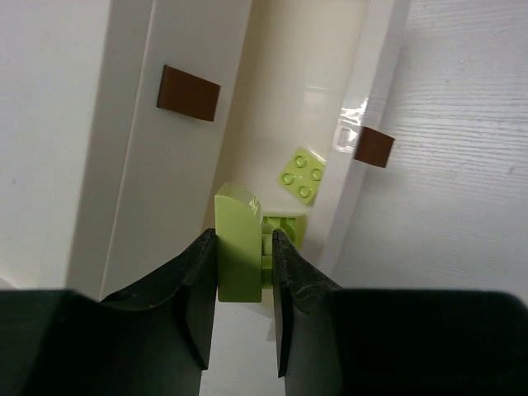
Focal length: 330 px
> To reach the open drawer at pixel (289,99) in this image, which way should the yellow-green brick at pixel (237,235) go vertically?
up
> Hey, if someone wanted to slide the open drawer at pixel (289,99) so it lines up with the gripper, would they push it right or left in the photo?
left
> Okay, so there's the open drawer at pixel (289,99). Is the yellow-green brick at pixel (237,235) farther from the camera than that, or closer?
closer
